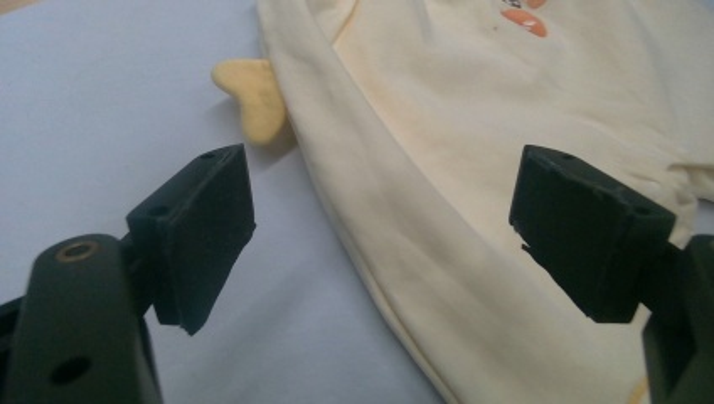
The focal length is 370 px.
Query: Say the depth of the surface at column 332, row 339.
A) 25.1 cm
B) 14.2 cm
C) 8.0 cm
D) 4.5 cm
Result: B
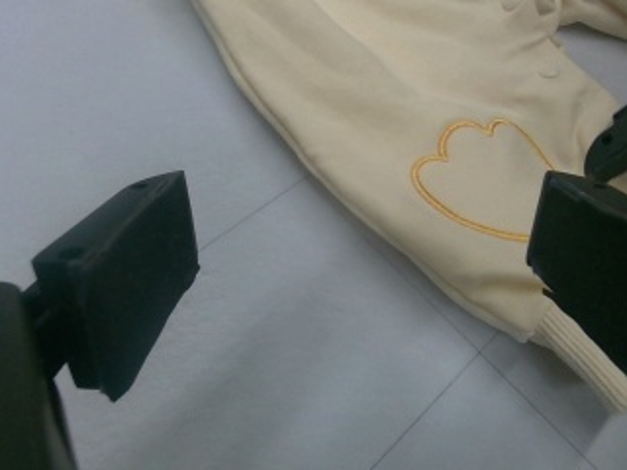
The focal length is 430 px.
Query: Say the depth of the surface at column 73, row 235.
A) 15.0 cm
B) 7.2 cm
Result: B
